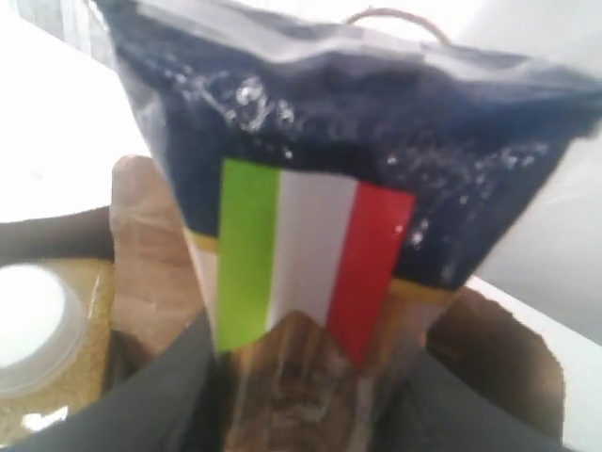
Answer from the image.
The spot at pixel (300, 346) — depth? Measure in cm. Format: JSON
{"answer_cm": 7.9}
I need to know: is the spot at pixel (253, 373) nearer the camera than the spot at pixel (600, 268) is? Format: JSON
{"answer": true}
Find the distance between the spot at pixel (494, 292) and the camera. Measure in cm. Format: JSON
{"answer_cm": 59.1}
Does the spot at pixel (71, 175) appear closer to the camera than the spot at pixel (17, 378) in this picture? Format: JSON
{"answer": false}
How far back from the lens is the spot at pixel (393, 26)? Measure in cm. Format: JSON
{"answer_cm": 54.6}
